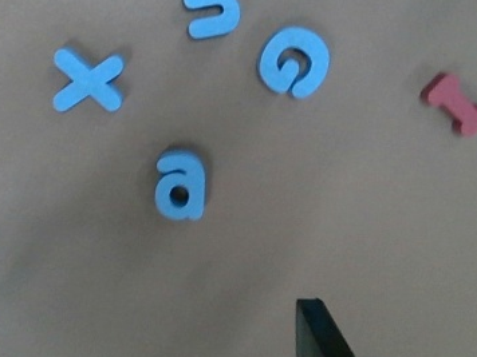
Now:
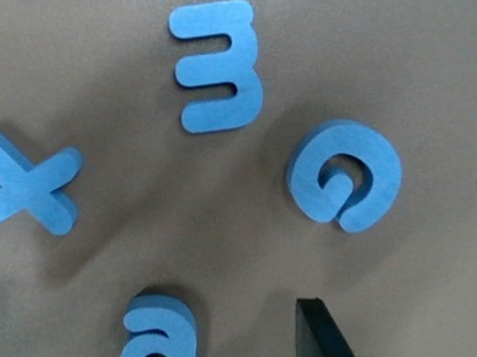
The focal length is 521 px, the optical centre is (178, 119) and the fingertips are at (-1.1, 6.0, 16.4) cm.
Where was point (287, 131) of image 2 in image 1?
[257, 35]
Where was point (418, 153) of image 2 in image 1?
[340, 45]
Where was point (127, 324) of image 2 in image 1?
[159, 167]
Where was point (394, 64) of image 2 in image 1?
out of view
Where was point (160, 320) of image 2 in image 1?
[180, 163]
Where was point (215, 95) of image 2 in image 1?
[209, 13]
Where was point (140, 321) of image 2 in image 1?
[168, 165]
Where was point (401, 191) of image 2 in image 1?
[330, 70]
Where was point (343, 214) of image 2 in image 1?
[294, 86]
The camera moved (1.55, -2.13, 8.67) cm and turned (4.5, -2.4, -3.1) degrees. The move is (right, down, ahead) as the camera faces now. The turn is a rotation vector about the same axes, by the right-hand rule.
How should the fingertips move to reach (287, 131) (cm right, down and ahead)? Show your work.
Match in image 1: (257, 35)
Lens distortion: small
Without the rotation = (257, 35) rotated by (-4.5, 2.4, 3.1) degrees = (282, 81)
Parallax in y = 81 - 131 = -50 px
Pixels from centre = 81 - 119 = -38 px
Depth = (focal length · move down - pixels from centre · move ahead) / parallax = (521 · (-2.13) - (-38) · 8.67) / (-50) = (-1109.73 - (-329.46)) / (-50) = -780.27 / (-50) = 15.6 cm
Right of the camera = (x - centre x) · depth / focal length = (287 - 178) · 15.6 / 521 = 3.3 cm
Down from the camera = (y - centre y) · depth / focal length = (131 - 119) · 15.6 / 521 = 0.4 cm
From the fingertips = (right, down, depth) - fingertips = (3.3, 0.4, 15.6) - (-1.1, 6.0, 16.4) = (4.4, -5.6, -0.8) cm
Between the fingers? no
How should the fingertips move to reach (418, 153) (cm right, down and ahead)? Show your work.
Match in image 1: (340, 45)
Lens distortion: small
Without the rotation = (340, 45) rotated by (-4.5, 2.4, 3.1) degrees = (366, 95)
Parallax in y = 95 - 153 = -58 px
Pixels from centre = 95 - 119 = -24 px
Depth = (focal length · move down - pixels from centre · move ahead) / parallax = (521 · (-2.13) - (-24) · 8.67) / (-58) = (-1109.73 - (-208.08)) / (-58) = -901.65 / (-58) = 15.5 cm
Right of the camera = (x - centre x) · depth / focal length = (418 - 178) · 15.5 / 521 = 7.1 cm
Down from the camera = (y - centre y) · depth / focal length = (153 - 119) · 15.5 / 521 = 1.0 cm
From the fingertips = (right, down, depth) - fingertips = (7.1, 1.0, 15.5) - (-1.1, 6.0, 16.4) = (8.2, -5.0, -0.9) cm
Between the fingers? no
